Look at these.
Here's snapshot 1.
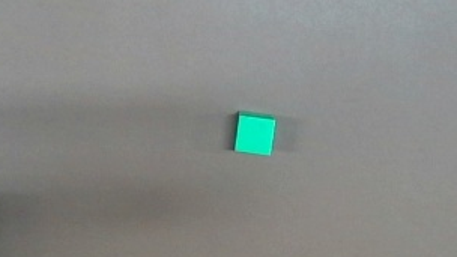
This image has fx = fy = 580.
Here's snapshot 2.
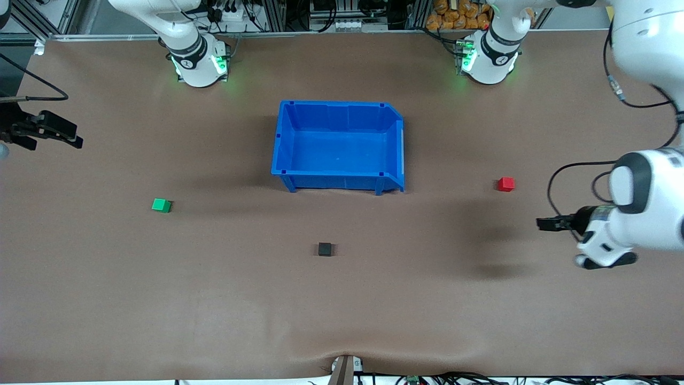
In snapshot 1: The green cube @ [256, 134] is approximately 1.4 inches in width.
